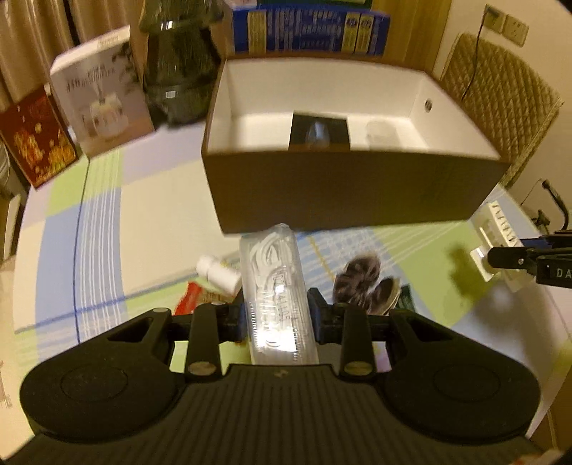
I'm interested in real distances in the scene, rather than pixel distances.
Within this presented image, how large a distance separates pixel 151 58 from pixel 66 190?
0.247 m

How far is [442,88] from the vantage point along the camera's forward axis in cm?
32.5

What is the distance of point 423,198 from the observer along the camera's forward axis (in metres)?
0.263

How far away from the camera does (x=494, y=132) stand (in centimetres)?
60.8

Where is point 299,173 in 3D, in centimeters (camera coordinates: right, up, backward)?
(1.5, 4.6, -22.0)

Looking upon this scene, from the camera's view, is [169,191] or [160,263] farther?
[169,191]

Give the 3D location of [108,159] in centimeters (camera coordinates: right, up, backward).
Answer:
(-28.6, 11.4, -36.5)

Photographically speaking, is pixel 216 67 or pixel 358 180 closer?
pixel 358 180

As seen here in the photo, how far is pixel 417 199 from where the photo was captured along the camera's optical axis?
0.862 feet

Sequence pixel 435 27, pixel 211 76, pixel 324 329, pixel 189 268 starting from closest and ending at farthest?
pixel 324 329 < pixel 189 268 < pixel 211 76 < pixel 435 27

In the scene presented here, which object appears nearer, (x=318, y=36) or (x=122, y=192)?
(x=122, y=192)

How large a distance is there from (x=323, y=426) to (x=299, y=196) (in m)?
0.217

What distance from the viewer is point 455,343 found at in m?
0.063

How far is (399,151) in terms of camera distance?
0.667 feet

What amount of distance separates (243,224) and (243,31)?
29.9cm

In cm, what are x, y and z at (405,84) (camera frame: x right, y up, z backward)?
(21.8, 25.0, -38.0)

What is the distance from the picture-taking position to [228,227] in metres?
0.280

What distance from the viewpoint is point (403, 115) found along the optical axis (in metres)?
0.437

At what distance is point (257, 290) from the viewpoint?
4.81 inches

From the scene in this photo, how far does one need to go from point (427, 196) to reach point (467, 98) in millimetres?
727

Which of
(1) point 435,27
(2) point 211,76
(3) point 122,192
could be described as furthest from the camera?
(1) point 435,27

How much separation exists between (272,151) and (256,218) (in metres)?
0.089

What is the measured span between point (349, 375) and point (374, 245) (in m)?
0.250
